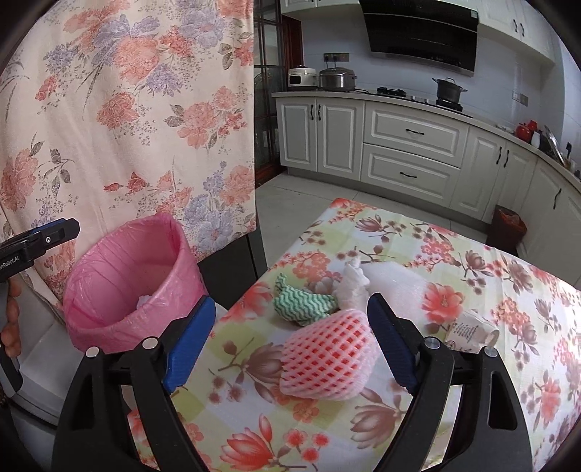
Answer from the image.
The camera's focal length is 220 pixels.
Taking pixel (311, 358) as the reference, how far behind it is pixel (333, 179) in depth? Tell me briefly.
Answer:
With pixel (311, 358) set to zero depth, pixel (333, 179) sits at 163.1cm.
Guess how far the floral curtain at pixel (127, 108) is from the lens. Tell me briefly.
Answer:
From the lens, the floral curtain at pixel (127, 108) is about 27.0cm away.
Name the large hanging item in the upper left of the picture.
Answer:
It is a curtain with a floral pattern.
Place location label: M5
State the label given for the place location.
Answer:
The place location label is M5.
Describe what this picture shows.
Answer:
A robot gripper reaches over a floral-patterned surface holding several crumpled items, with a pink bucket and a floral curtain on the left and a kitchen with white cabinets behind.
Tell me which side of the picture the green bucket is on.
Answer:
The bucket is pink, not green, and it is on the left side.
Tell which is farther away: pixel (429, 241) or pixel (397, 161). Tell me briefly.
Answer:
Measured from the camera, the farther of pixel (429, 241) and pixel (397, 161) is pixel (397, 161).
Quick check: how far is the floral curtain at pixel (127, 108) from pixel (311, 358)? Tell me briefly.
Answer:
The estimated distance from pixel (311, 358) to the floral curtain at pixel (127, 108) is 47.4cm.
